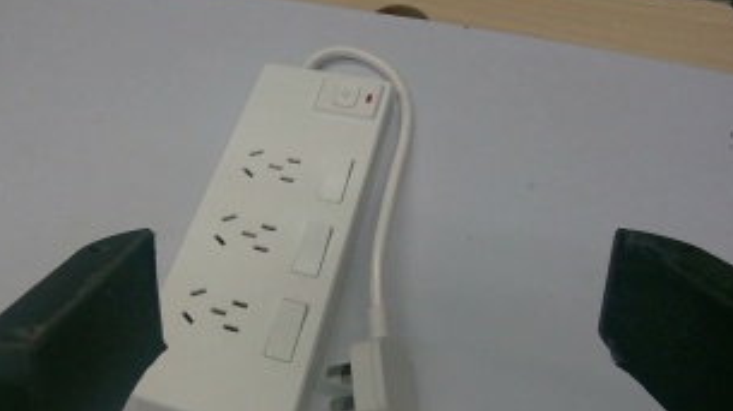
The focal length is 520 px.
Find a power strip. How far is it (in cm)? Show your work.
Pixel: (272, 258)
Endpoints: (194, 223), (339, 265)
Size in pixels = √((339 − 194)² + (265 − 223)²) = 151 px
Actual size ≈ 8.4 cm
Distance from the camera = focal length × actual size ÷ size in pixels = 520 × 8.4 ÷ 151 = 28.9 cm
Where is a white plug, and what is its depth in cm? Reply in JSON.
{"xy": [376, 388], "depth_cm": 22.5}
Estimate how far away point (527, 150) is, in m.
0.317
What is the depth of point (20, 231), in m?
0.319
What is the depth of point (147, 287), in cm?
8.7
